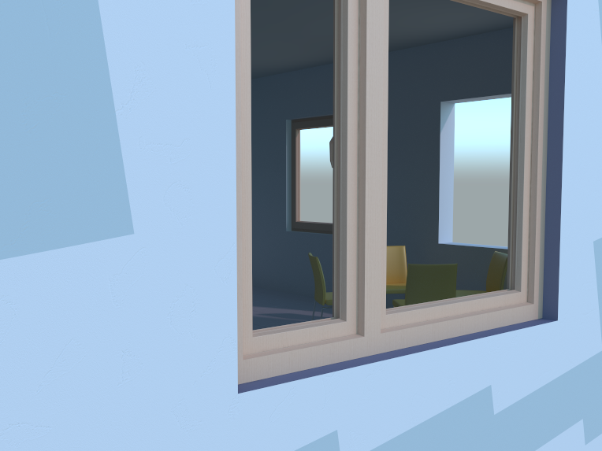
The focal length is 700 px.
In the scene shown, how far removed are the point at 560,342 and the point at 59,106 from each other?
207 centimetres

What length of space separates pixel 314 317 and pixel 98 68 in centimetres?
522

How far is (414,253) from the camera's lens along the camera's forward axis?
6507 millimetres

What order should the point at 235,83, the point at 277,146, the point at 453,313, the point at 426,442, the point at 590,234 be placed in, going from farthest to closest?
1. the point at 277,146
2. the point at 590,234
3. the point at 453,313
4. the point at 426,442
5. the point at 235,83

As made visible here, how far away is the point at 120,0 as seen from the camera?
1.50 m

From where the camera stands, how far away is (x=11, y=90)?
137 cm

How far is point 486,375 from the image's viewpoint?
2382 mm

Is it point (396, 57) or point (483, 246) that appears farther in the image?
point (396, 57)

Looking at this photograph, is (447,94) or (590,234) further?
(447,94)

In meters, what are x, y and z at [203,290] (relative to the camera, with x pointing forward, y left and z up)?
(1.65, 0.23, -0.15)

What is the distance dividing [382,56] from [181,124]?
761 mm

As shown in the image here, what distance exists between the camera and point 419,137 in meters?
6.41

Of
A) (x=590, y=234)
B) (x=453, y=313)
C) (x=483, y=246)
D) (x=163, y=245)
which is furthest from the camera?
(x=483, y=246)

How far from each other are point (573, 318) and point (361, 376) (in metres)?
1.16

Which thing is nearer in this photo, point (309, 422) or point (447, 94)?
point (309, 422)

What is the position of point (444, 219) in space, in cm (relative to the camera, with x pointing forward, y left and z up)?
(631, -130, 5)

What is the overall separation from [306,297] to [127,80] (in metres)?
6.27

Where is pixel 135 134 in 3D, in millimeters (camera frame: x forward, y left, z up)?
(1529, 359, 196)

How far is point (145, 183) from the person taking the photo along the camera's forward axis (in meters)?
1.55

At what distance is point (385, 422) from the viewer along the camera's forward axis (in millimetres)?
2073

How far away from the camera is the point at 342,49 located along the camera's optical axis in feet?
6.70

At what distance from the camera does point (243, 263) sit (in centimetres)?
183

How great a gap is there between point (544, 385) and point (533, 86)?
1.13 metres
